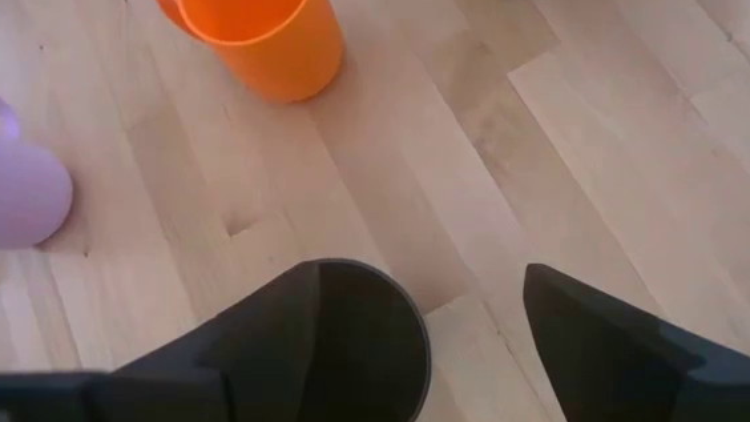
Prompt: Would the lilac mug @ (x=19, y=188) need to be nudged right or left to be horizontally centred in the image?
Response: right

Prompt: For the gripper to line itself up with the orange mug @ (x=261, y=16), does it need to move left or right?
Response: left

Prompt: Versus the orange mug @ (x=261, y=16), is the handle @ (x=7, y=120) further right or further left in the image?
Response: left

Prompt: Hey, in this wrist-cam shot, is the orange mug @ (x=261, y=16) down or up from the handle @ (x=7, y=120)?
Response: up

